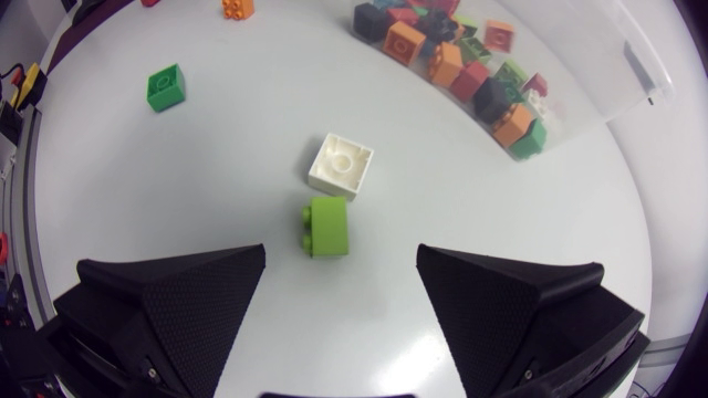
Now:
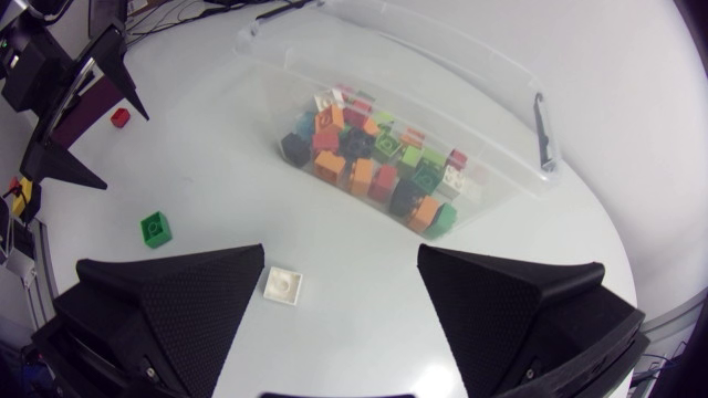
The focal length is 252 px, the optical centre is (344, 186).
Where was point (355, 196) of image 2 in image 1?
[436, 85]
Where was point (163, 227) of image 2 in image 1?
[177, 82]
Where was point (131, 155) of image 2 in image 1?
[157, 25]
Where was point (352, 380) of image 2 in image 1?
[406, 330]
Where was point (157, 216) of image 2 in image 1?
[173, 69]
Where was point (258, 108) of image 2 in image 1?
out of view
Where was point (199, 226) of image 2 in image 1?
[226, 86]
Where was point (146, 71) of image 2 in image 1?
out of view
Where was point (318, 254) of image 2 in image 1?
[385, 140]
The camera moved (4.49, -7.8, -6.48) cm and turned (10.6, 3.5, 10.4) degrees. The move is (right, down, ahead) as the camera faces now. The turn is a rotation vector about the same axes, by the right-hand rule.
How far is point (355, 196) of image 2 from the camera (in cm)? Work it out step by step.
In image 1: (436, 85)
Lens distortion: too large to triangulate
Depth by eye ≈ 30.0 cm
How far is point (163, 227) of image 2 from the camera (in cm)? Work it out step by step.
In image 1: (177, 82)
Lens distortion: too large to triangulate
Depth by eye ≈ 23.2 cm
